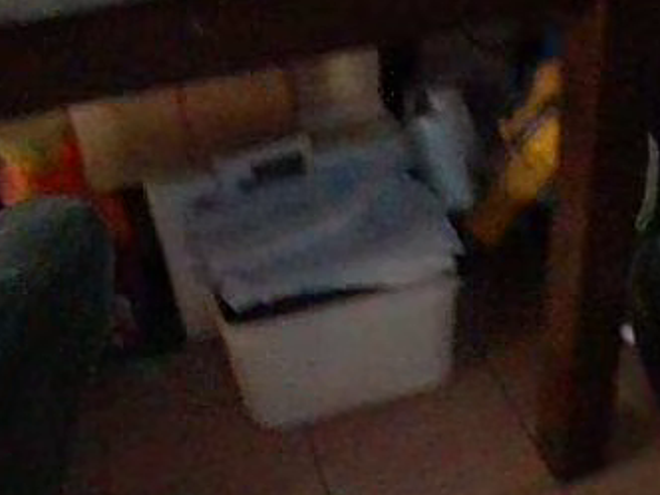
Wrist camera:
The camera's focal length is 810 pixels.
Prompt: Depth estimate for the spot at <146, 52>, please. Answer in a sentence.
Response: It's 56.2 cm away.

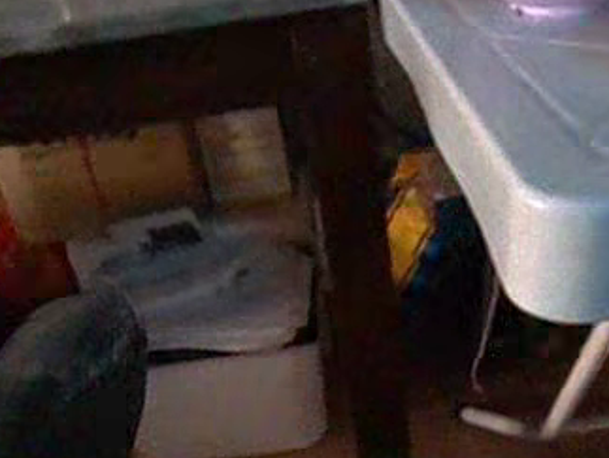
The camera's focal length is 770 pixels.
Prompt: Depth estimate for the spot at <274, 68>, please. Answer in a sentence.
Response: It's 65.4 cm away.

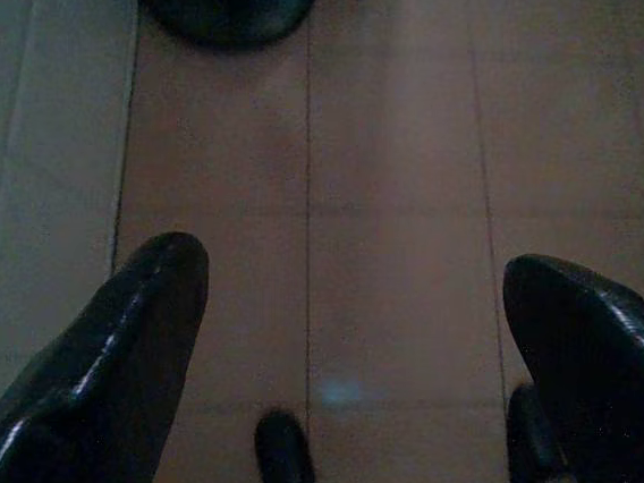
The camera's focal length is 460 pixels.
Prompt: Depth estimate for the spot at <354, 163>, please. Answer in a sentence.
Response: It's 71.6 cm away.

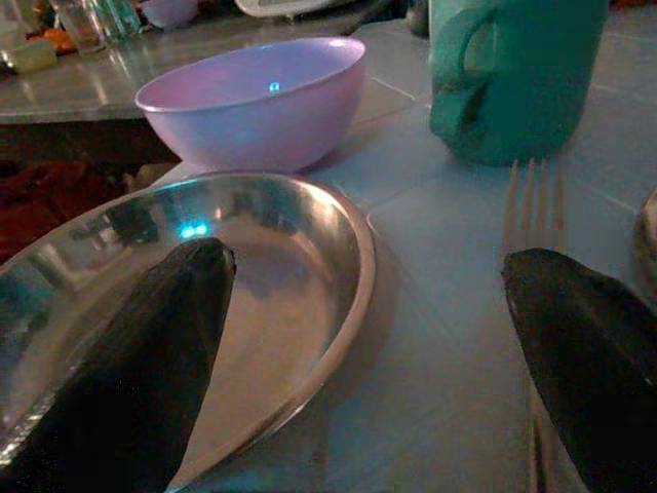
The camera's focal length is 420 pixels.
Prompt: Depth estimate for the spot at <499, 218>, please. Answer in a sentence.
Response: It's 18.2 cm away.

